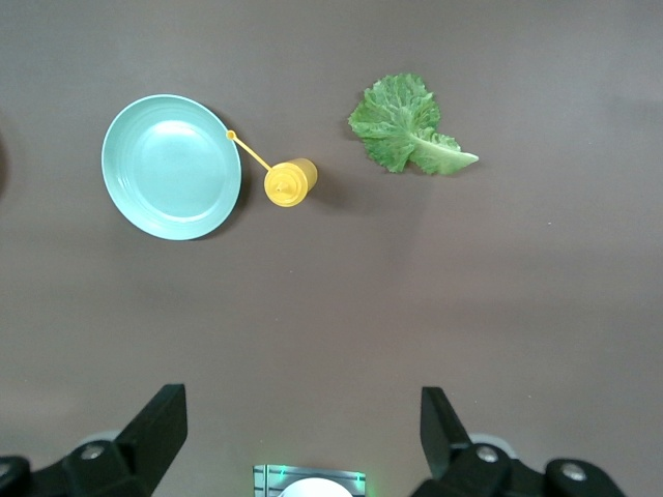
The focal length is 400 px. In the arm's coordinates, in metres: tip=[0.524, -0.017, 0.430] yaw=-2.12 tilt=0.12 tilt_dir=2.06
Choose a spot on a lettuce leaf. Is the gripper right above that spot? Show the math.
Lettuce leaf: at (397, 118)
Where the gripper would land: (342, 225)
Offset right in the image ≈ 0.075 m
Offset up in the image ≈ 0.146 m
Image right, in the arm's axes = (cos(yaw), sin(yaw)) = (cos(-2.12), sin(-2.12)) = (-0.522, -0.853)
Image up, in the arm's axes = (-sin(yaw), cos(yaw)) = (0.853, -0.522)
Move = offset right · image right + offset up · image up = 0.075 · (-0.522, -0.853) + 0.146 · (0.853, -0.522) = (0.085, -0.140) m
Target = tip + move = (0.524, -0.017) + (0.085, -0.140) = (0.609, -0.157) m
Distance to move = √(0.085² + (-0.140)²) = 0.164 m
Lined up (within 0.02 m)? 0.164 ≥ 0.02, so no
